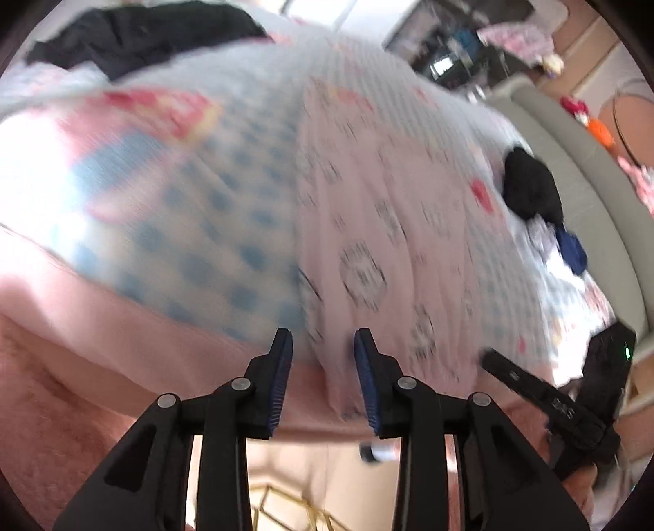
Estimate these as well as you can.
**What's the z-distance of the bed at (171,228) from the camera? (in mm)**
116 mm.

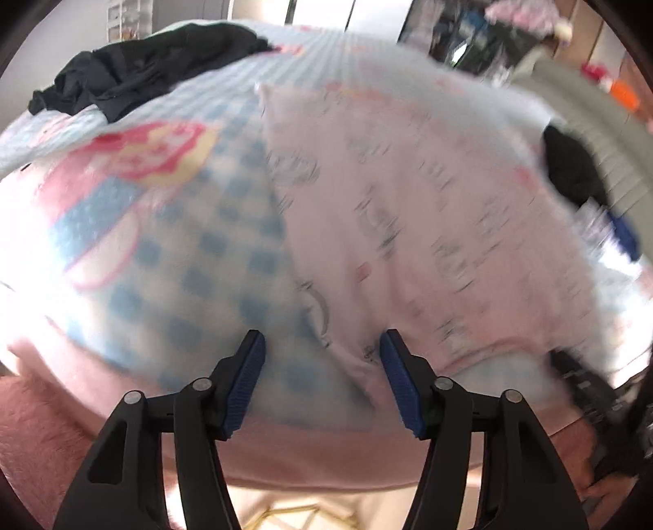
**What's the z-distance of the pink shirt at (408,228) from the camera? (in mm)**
162 mm.

